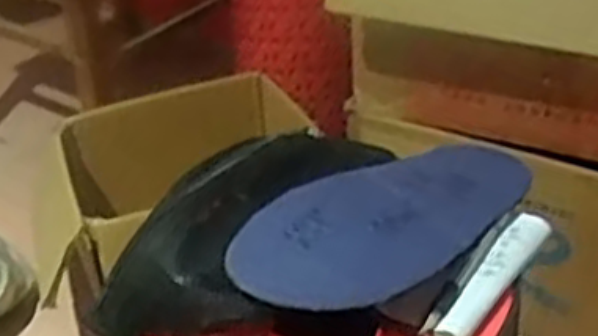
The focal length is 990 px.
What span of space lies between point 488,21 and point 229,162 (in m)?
0.751

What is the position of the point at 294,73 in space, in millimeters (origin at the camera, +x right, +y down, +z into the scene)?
(-8, -152, 1587)

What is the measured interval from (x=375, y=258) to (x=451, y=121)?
617 millimetres

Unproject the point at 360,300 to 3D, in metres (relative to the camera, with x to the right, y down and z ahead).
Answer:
(0.038, 0.082, 0.619)

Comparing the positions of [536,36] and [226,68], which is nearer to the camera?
[536,36]

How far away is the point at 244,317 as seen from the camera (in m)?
0.633

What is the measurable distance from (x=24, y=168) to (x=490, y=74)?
0.890m

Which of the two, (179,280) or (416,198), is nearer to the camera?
(179,280)

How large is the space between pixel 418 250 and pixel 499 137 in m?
0.592

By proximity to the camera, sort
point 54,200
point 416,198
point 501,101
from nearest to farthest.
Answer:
point 416,198 < point 501,101 < point 54,200

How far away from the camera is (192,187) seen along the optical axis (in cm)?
68.7

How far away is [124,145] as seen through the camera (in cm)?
154.6

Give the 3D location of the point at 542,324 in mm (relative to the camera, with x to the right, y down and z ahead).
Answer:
(317, 204, 1316)

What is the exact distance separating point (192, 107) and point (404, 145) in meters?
0.376

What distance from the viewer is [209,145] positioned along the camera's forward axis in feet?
5.179

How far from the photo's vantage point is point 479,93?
3.901 ft

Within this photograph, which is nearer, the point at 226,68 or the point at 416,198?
the point at 416,198

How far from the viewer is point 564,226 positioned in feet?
3.976

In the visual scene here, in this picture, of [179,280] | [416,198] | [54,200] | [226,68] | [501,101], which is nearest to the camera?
[179,280]

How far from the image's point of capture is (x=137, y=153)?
5.102 feet

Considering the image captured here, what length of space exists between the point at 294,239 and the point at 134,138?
92.7 centimetres

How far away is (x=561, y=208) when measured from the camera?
1204 millimetres

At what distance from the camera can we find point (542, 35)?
135.2 cm
